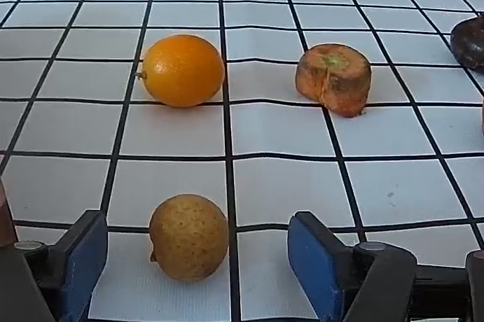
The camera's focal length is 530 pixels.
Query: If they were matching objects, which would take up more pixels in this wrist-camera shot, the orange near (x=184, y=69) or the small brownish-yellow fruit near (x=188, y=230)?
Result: The small brownish-yellow fruit
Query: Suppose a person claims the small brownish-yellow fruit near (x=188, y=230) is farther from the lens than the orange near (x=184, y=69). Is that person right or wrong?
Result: Wrong
